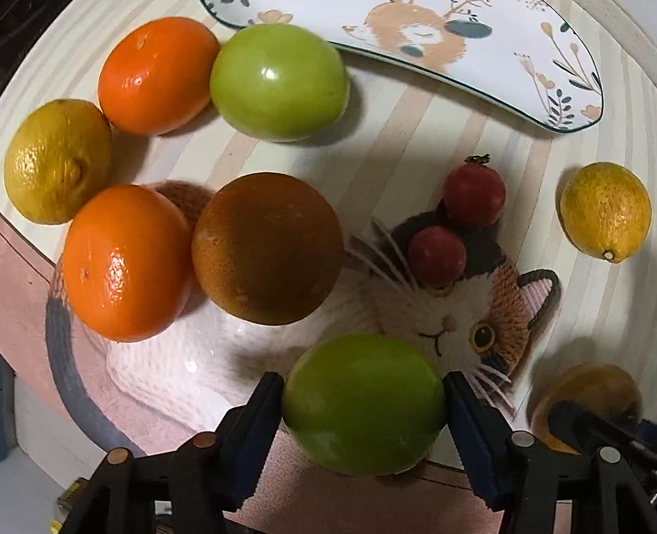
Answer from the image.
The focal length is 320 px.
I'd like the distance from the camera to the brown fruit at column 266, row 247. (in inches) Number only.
4

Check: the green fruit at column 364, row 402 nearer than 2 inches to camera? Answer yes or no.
no

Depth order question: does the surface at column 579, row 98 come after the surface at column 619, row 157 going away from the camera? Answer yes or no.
no

